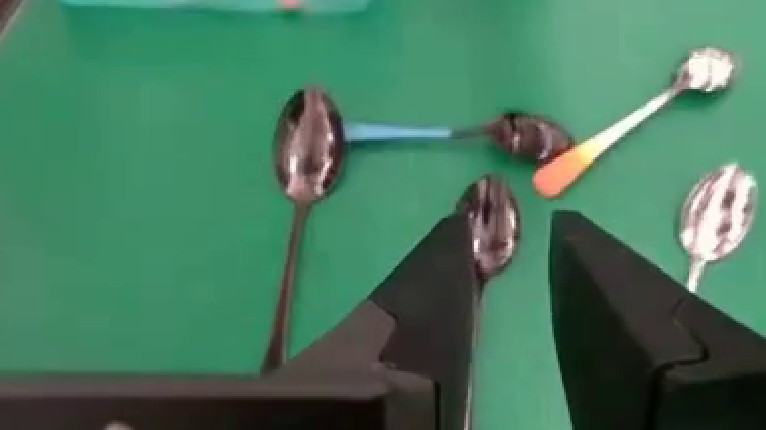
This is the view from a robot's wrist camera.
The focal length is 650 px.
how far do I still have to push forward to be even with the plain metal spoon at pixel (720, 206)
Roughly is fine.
about 23 centimetres
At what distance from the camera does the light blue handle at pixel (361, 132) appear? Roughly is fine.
about 41 centimetres
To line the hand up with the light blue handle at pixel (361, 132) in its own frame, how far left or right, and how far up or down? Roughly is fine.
left 6 centimetres, down 9 centimetres
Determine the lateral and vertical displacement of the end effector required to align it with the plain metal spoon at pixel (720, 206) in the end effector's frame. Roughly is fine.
right 14 centimetres, down 11 centimetres
